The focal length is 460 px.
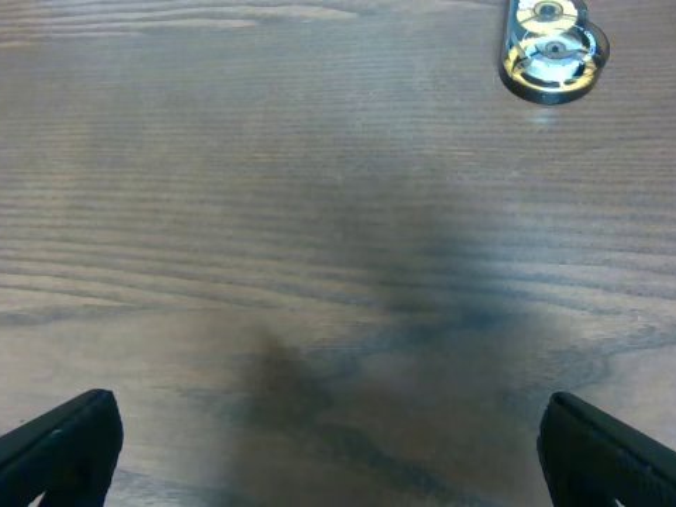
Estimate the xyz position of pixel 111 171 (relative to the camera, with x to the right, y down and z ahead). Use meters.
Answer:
(-0.118, -0.043, 0.235)

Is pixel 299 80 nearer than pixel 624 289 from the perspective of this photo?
No

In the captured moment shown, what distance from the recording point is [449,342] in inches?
6.89

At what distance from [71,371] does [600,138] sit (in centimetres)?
25.2

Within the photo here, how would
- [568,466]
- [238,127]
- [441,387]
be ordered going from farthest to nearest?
1. [238,127]
2. [441,387]
3. [568,466]

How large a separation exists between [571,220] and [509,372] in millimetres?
71

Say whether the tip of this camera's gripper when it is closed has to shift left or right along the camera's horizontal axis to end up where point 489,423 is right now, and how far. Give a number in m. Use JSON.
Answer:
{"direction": "right", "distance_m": 0.056}

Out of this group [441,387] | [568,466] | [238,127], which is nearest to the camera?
[568,466]

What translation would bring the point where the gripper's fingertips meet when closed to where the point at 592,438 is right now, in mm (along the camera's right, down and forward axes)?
(46, -3, -18)

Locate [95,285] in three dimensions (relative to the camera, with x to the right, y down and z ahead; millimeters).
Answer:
(-111, 14, 205)

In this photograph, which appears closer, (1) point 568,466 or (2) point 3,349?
(1) point 568,466

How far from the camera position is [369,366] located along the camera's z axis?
0.175m

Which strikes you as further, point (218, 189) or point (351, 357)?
point (218, 189)

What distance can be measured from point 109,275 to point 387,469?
0.481 feet

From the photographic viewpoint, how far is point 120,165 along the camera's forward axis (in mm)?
235

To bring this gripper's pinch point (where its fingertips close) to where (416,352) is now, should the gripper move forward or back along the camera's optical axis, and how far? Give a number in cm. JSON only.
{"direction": "forward", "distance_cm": 8.0}

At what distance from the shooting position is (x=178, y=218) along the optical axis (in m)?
0.216

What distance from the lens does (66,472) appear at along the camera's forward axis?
0.078 metres

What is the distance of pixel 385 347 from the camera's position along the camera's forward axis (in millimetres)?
177

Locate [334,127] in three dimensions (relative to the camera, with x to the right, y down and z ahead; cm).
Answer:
(-0.2, -6.3, 22.9)

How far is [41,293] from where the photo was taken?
0.677 feet

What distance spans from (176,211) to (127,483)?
11.7 cm

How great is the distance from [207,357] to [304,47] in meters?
0.179

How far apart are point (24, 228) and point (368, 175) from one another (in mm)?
174

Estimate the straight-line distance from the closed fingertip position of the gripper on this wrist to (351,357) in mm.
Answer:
83

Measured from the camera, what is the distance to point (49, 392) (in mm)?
185

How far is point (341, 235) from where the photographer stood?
20.1 cm
